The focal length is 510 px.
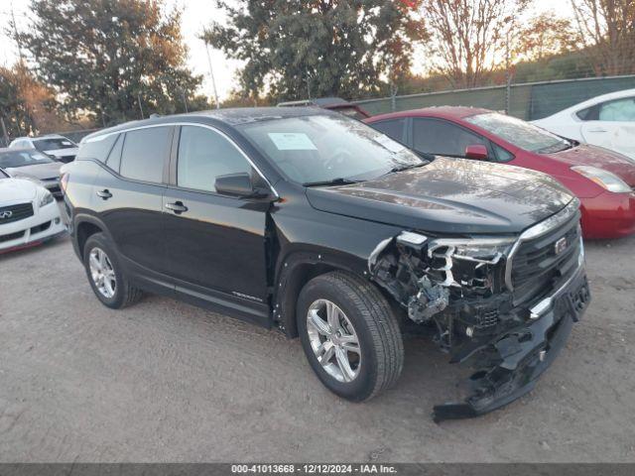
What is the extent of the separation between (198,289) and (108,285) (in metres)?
1.58

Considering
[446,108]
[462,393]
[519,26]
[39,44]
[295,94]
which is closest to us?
[462,393]

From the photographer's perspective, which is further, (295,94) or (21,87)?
(21,87)

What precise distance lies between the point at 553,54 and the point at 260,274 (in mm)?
16931

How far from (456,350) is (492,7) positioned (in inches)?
636

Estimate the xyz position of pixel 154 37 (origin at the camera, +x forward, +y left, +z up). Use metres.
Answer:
(26.91, 8.60, 10.58)

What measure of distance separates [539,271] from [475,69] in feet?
53.2

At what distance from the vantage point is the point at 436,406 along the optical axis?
2.92m

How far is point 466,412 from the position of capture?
2.77m

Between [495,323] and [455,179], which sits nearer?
[495,323]

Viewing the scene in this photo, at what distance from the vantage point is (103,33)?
2597cm

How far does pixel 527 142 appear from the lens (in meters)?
5.81

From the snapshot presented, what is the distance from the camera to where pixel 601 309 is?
401cm

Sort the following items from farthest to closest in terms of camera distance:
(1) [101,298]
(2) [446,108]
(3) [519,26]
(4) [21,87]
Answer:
(4) [21,87]
(3) [519,26]
(2) [446,108]
(1) [101,298]

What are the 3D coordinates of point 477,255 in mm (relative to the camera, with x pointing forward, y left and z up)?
(2660, -834, -90)

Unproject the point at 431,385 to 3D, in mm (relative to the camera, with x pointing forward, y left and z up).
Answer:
(3295, -733, -950)

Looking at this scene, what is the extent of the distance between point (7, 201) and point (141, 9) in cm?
2234

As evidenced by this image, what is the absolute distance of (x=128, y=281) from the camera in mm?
4793

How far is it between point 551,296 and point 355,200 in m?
1.24

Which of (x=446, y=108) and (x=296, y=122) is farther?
(x=446, y=108)

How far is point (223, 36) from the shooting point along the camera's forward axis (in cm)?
2194

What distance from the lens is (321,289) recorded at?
3057 millimetres

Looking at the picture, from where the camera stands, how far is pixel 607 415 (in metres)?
2.83
